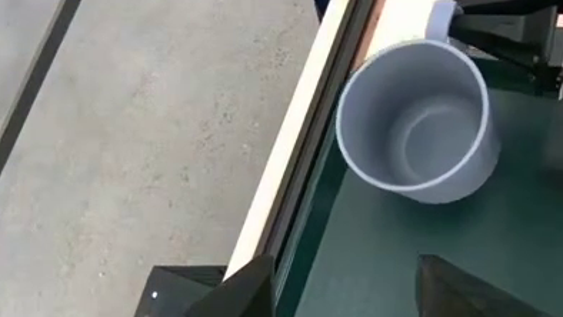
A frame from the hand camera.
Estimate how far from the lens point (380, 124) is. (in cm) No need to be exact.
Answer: Estimated at 32 cm.
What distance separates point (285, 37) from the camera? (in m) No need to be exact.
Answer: Close to 1.43 m.
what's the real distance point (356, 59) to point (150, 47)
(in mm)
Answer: 1269 mm or so.
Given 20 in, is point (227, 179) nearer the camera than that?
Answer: no
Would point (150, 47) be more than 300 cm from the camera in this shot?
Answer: no
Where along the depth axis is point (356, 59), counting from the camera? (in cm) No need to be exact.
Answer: It's roughly 43 cm from the lens.
